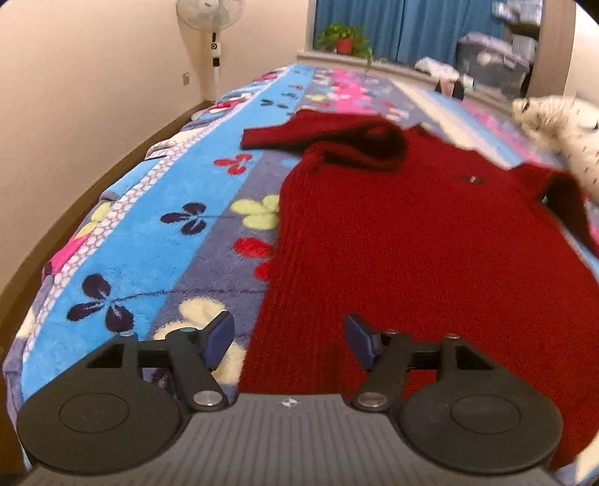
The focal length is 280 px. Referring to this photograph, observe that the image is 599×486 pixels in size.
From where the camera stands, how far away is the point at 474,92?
1598mm

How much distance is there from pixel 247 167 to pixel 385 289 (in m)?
0.247

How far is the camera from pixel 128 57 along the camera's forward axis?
1.006 m

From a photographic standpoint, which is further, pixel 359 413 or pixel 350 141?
pixel 350 141

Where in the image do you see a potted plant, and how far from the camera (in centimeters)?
(344, 37), 167.9 centimeters

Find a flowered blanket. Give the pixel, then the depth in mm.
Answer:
(157, 209), 286 mm

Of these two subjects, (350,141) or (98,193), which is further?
(98,193)

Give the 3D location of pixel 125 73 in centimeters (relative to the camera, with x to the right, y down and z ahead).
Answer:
(-87.0, -92.2, 104.5)

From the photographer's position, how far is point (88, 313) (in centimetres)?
18.3

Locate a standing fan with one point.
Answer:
(211, 22)

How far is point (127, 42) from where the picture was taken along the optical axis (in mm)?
945

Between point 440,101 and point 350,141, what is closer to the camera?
point 350,141

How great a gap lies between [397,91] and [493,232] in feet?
3.270

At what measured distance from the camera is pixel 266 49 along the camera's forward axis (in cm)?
165.8

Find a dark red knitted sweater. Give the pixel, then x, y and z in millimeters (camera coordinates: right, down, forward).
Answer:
(411, 232), at (130, -19, 283)

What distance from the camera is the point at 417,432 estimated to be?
4.6cm

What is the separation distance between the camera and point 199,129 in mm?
455

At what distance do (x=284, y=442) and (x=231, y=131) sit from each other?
19.60 inches

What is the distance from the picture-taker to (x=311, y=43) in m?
1.788

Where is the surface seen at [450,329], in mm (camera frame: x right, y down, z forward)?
(132, 67, 199)

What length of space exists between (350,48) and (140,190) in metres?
2.185
